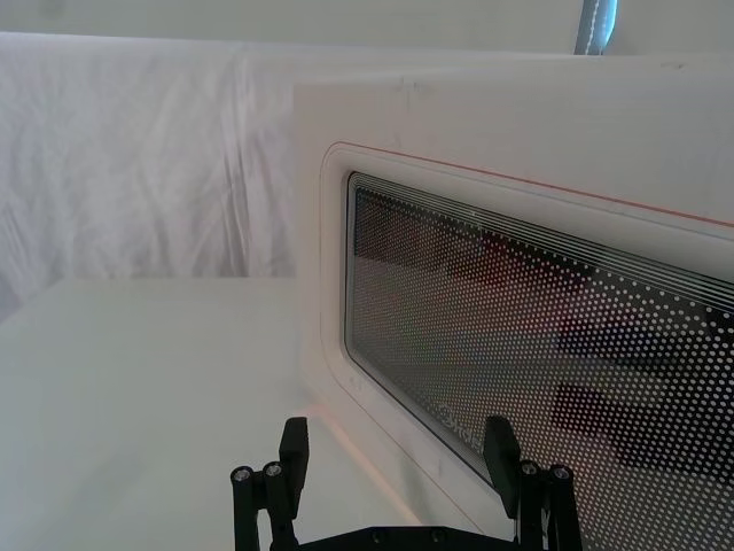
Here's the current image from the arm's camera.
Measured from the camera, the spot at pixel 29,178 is 24.7 inches away.
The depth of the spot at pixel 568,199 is 5.9 inches.
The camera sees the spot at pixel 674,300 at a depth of 5.4 inches.
